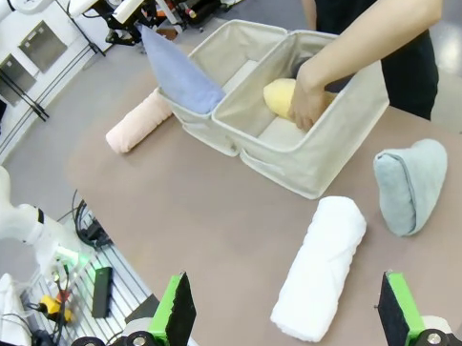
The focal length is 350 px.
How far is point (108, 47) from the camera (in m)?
3.573
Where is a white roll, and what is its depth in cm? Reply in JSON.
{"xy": [304, 309], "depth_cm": 46.3}
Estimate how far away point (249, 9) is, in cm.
292.2
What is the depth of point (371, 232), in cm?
56.3
